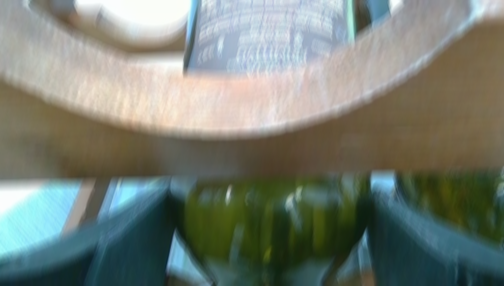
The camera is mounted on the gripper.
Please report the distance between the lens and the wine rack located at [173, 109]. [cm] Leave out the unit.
6.7
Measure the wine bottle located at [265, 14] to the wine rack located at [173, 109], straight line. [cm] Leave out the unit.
7.3
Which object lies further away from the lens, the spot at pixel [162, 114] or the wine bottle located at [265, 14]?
wine bottle located at [265, 14]
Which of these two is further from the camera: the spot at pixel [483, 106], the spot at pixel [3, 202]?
spot at pixel [3, 202]
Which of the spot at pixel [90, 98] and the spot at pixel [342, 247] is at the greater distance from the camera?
spot at pixel [342, 247]
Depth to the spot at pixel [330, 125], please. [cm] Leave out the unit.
6.2
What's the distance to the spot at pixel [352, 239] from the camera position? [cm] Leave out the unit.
10.8
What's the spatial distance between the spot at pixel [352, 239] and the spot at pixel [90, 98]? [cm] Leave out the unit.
8.0
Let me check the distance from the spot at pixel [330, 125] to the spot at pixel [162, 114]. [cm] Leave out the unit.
2.9
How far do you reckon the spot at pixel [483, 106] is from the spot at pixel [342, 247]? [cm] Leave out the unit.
4.3
